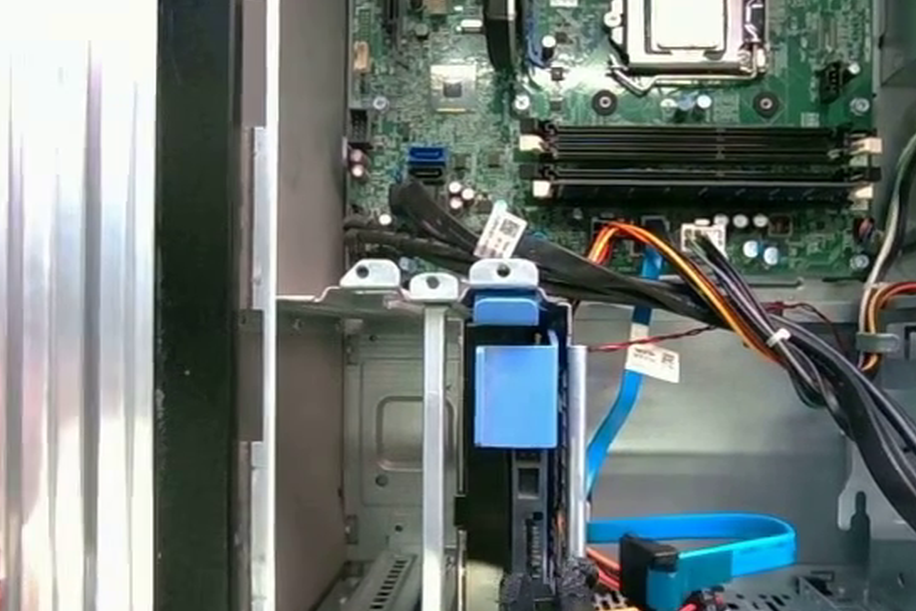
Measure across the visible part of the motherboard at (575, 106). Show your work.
Actual size ≈ 24.2 cm
Endpoints: (349, 106), (871, 106)
Size in pixels = 871 - 349 = 522 px
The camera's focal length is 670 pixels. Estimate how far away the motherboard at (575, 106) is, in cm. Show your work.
Depth = focal length · actual size / size in pixels = 670 · 24.2 / 522 = 31.1 cm
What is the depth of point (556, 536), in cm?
18.0
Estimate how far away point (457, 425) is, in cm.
17.4
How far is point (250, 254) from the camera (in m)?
0.160
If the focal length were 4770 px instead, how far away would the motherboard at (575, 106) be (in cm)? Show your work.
Depth = focal length · actual size / size in pixels = 4770 · 24.2 / 522 = 221.1 cm
